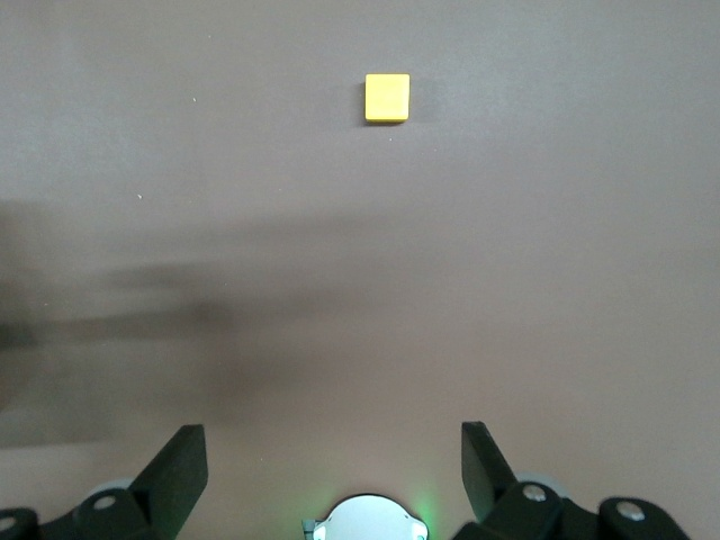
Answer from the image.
Estimate, in the real 3D scene, the distance from the point at (370, 416) to the block near (387, 97). Answer in centimeters. Reply in plain English. Answer: Measured point to point, the point at (370, 416) and the block near (387, 97) are 45.6 centimeters apart.
Farther one, the point at (370, 416) or the block near (387, 97)? Reply in plain English. Answer: Of the point at (370, 416) and the block near (387, 97), the camera is farther from the point at (370, 416).
What's the distance to the point at (387, 75) from the camera position? Answer in centimeters. Reply in plain English. Answer: Relative to the camera, the point at (387, 75) sits at a depth of 50.0 centimeters.
